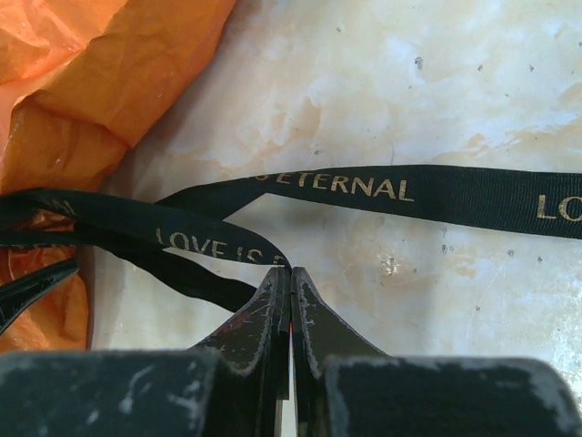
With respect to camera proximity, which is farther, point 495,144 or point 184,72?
point 184,72

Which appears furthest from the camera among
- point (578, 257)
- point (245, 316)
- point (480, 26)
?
point (480, 26)

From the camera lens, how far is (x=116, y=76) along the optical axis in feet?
0.543

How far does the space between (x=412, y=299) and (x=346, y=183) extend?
0.058m

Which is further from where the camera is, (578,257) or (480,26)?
(480,26)

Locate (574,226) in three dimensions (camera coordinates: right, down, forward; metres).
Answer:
(0.106, 0.003, 0.144)

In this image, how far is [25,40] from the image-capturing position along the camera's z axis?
149 mm

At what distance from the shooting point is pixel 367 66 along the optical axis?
0.183 meters

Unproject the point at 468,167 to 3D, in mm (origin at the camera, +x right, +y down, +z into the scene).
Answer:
(74, -21, 161)

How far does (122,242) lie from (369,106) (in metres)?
0.140

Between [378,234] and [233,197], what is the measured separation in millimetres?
73

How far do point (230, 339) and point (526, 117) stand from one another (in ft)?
0.475

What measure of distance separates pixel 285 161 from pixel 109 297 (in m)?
0.135

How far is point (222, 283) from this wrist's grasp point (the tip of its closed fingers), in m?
0.056

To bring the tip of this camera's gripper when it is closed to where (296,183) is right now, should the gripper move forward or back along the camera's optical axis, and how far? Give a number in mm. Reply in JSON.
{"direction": "forward", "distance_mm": 35}

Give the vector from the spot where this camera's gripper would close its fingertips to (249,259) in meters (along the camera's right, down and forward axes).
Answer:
(-0.016, -0.005, 0.010)

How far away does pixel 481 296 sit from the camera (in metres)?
0.155

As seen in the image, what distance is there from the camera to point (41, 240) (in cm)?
19.8

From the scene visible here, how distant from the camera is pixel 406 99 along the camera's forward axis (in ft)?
0.573

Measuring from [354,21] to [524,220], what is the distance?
11.9 centimetres

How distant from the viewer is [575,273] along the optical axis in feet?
0.468

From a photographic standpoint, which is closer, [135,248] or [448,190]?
[448,190]

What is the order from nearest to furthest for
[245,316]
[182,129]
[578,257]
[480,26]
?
[245,316], [578,257], [480,26], [182,129]

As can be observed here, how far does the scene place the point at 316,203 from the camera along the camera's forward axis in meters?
0.187

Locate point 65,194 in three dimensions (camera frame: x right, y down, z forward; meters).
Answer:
(-0.102, -0.011, 0.179)

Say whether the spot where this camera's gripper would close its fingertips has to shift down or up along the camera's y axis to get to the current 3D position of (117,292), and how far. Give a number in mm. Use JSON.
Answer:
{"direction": "down", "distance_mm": 22}

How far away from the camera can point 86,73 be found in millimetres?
155
